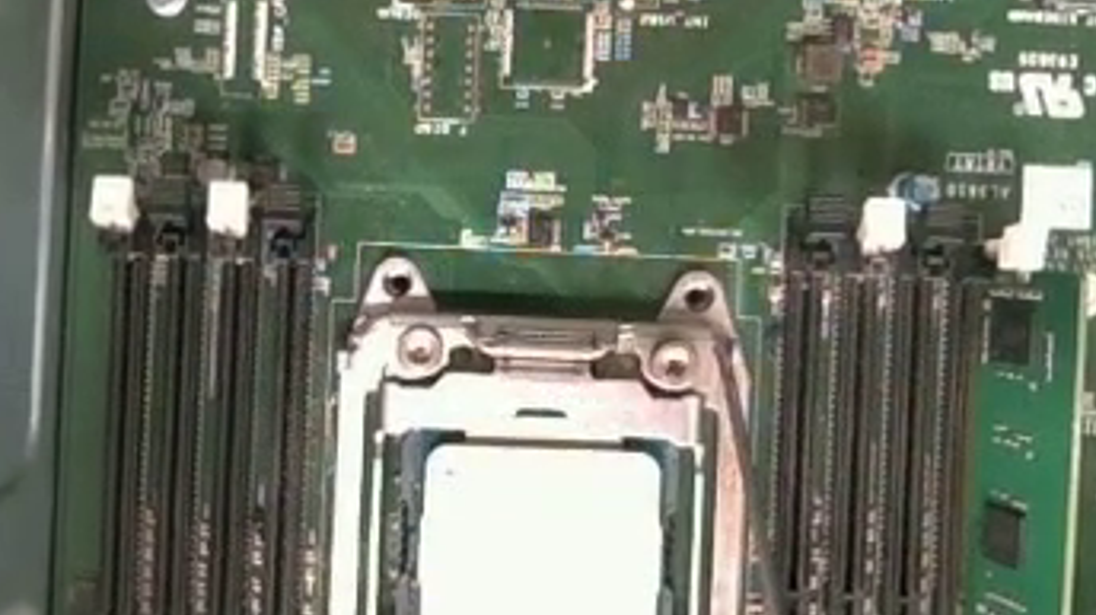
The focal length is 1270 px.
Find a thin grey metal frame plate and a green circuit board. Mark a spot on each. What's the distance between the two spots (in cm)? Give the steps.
Thin grey metal frame plate: at (540, 361), depth ≈ 23.1 cm
Green circuit board: at (524, 58), depth ≈ 23.7 cm
Offset in the image plane ≈ 5.6 cm
Depth offset = 23.7 - 23.1 = 0.6 cm
Distance = √(offset in the image plane² + depth offset²) = √(5.6² + 0.6²) = 5.6 cm
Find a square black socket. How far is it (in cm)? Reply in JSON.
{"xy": [399, 549], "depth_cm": 23.4}
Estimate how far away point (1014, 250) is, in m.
0.21
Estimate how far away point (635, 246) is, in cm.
23.6
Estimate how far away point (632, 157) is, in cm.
23.7
